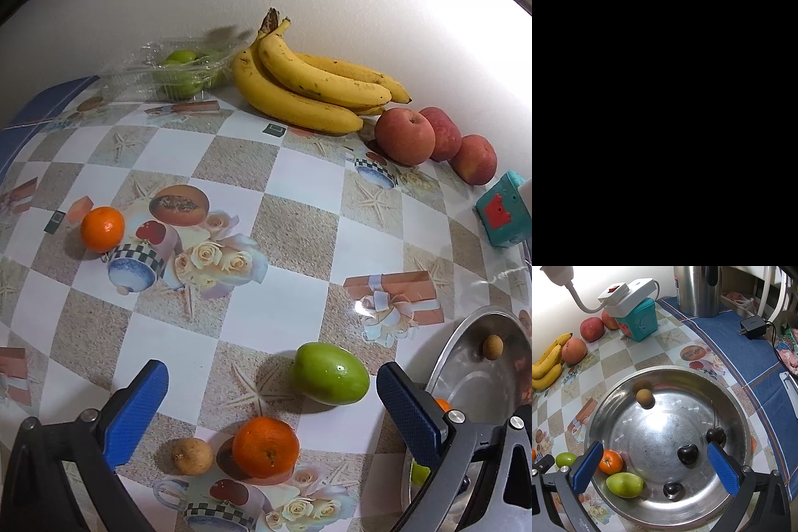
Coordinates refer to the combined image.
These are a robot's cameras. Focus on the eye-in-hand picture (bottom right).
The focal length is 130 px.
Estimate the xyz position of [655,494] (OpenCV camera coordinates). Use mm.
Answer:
(-12, 137, 143)

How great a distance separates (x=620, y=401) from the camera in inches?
7.42

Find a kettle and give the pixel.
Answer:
(698, 290)

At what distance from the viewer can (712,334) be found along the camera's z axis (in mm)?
246

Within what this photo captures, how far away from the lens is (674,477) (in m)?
0.151

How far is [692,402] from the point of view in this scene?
18.9 centimetres

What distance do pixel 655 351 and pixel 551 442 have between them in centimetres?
31.4

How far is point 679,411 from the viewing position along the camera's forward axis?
18.7 centimetres

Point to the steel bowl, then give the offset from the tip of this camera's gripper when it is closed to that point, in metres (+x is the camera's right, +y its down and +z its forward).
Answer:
(731,398), offset (0.100, -0.047, 0.027)

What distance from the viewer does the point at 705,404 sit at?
0.182 m

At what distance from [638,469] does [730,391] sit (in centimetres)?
19.1

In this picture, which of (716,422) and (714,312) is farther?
(714,312)

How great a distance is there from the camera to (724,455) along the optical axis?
0.083 meters

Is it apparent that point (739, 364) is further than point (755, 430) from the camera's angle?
Yes

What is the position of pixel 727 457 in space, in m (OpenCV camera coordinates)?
(0.048, 0.044, 0.079)

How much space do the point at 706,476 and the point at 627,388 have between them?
0.176 meters

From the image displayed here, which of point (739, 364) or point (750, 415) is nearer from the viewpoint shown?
point (750, 415)

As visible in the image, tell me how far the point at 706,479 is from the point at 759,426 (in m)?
0.119

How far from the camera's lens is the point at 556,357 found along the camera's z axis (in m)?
0.231
